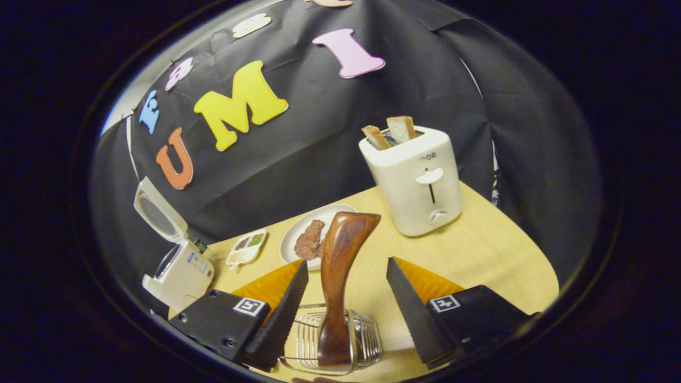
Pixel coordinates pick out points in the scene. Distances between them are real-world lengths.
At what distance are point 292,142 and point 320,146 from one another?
9.6cm

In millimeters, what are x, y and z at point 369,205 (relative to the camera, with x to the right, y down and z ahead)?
(64, 27, 415)

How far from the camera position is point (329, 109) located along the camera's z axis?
0.487m

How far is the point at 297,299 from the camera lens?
9.9cm

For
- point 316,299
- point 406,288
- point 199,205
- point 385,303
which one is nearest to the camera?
point 406,288

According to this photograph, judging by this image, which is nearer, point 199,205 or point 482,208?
point 482,208

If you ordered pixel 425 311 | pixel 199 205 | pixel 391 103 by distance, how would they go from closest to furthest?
pixel 425 311 < pixel 391 103 < pixel 199 205

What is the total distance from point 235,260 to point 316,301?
0.323 m

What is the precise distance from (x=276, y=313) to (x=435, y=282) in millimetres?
101

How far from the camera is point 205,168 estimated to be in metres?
0.551

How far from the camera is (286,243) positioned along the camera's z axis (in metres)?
0.375

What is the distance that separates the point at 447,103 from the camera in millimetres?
463

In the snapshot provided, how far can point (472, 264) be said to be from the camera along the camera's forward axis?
0.540 ft

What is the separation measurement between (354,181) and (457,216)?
0.412 m

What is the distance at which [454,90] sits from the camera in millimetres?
425

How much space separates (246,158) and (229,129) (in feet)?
0.506

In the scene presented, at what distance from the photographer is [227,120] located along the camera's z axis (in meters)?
0.472

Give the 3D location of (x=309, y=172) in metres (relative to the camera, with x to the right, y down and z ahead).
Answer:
(-0.118, -0.090, 0.594)

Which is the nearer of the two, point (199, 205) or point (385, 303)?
point (385, 303)

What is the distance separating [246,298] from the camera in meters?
0.065

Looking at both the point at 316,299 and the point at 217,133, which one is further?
the point at 217,133

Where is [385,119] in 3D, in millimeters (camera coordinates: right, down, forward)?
(141, -284, 512)

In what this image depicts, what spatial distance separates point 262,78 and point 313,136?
0.321 meters
